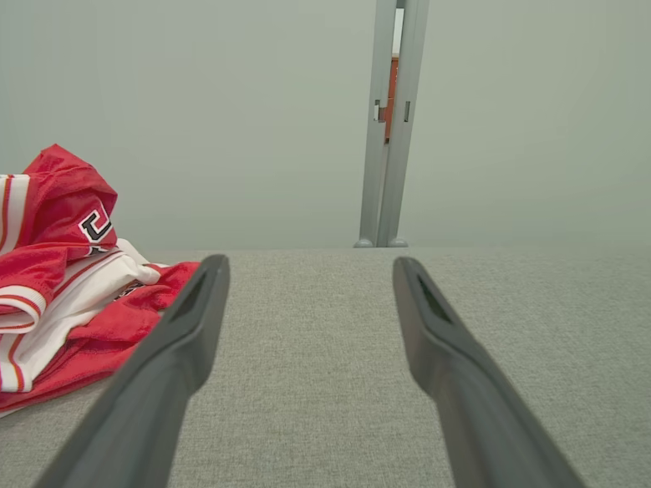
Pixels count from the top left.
The spot at pixel 474,114 appears at a camera distance of 28.4 inches.
The spot at pixel 73,397 and the spot at pixel 24,462 sit about 1.9 inches from each other.
The photo places the spot at pixel 353,160 at a depth of 28.8 inches.
Straight-line distance, the spot at pixel 624,332 to the spot at pixel 353,160: 19.2 inches.
In this image, the depth of the spot at pixel 73,397 is roughly 10.2 inches.
Relative to the camera, the spot at pixel 24,462 sits at a depth of 8.5 inches.
Looking through the camera, the spot at pixel 624,332 is about 13.6 inches away.
